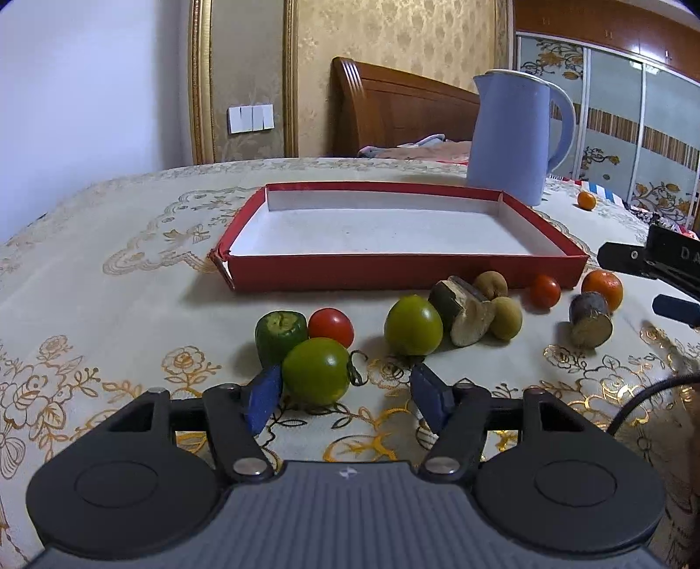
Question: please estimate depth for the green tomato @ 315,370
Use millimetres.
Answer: 145 millimetres

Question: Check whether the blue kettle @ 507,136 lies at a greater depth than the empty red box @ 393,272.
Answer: yep

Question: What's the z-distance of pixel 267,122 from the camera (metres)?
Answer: 0.999 metres

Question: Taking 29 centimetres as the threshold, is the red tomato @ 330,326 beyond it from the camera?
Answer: nope

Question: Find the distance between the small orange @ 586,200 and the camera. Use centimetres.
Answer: 51.8 centimetres

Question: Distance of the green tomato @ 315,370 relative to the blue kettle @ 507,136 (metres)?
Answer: 0.504 metres

